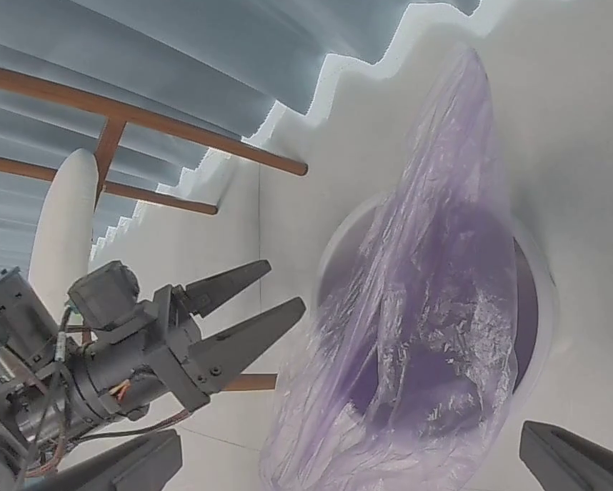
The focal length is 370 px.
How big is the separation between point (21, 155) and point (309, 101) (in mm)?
790

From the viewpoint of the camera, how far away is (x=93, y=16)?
0.524 m

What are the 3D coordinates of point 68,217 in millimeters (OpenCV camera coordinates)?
(-299, -36, 427)

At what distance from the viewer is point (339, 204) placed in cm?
68.7

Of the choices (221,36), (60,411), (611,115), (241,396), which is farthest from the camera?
(241,396)

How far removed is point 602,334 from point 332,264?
339 mm

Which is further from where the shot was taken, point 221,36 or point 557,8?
point 221,36

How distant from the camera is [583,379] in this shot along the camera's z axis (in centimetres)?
35.9

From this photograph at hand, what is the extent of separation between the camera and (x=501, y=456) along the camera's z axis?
41.3 centimetres

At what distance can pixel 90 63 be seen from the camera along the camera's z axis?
599 mm

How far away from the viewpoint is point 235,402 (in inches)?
33.19

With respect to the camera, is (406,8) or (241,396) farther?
(241,396)

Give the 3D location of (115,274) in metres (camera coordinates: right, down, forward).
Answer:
(-0.123, 0.018, 0.227)

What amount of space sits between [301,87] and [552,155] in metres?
0.492

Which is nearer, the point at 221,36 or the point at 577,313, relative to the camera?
the point at 577,313

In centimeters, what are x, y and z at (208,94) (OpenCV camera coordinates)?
(-21.0, -31.4, 74.3)

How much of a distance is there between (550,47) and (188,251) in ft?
3.270

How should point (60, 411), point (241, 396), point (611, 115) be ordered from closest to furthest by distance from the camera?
1. point (60, 411)
2. point (611, 115)
3. point (241, 396)

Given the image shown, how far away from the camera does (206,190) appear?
1.046m

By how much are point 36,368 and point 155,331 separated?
97mm

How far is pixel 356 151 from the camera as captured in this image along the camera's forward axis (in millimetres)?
672

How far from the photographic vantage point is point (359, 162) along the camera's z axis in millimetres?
664

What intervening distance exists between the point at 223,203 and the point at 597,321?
0.862 m
